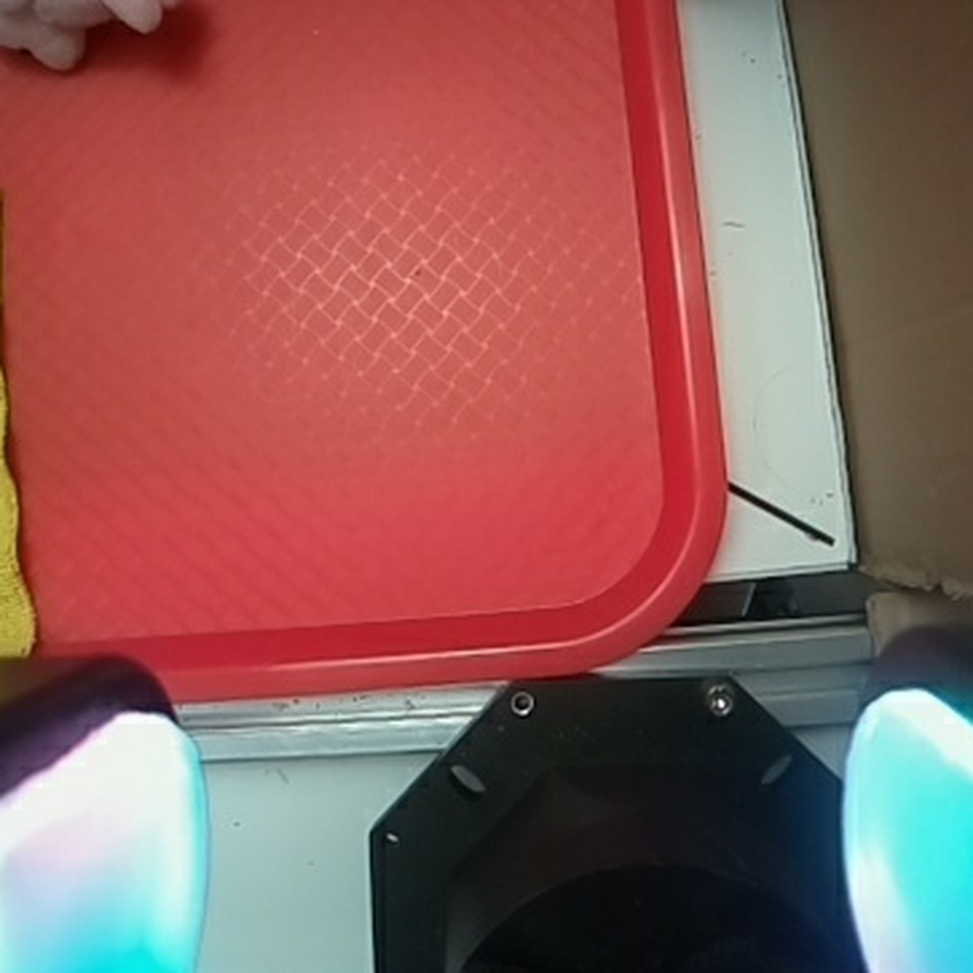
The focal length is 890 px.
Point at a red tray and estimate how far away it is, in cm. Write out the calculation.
Position in the image: (355, 347)
Edge pixels: (4, 286), (692, 193)
Span in pixels = sqrt((692 - 4)**2 + (286 - 193)**2) = 694 px
True span ~ 23.2 cm
Depth = focal length * true span / span in pixels = 890 * 23.2 / 694 = 29.8 cm
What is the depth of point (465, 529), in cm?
28.4
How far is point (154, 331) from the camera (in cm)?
29.2
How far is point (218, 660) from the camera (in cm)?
27.4
